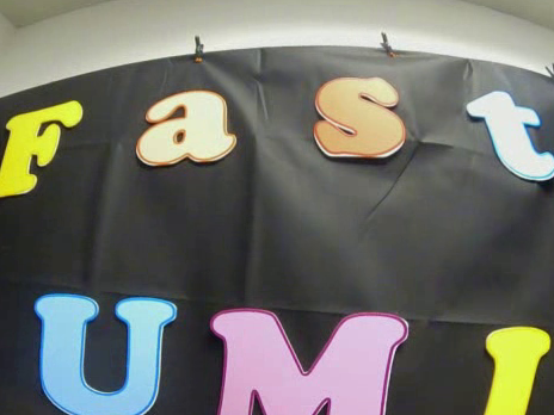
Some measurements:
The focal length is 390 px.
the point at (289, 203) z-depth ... 71.5 cm
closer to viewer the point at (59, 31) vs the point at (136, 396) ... the point at (136, 396)
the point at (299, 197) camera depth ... 71.8 cm
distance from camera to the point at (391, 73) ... 82.3 cm
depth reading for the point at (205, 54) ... 91.1 cm
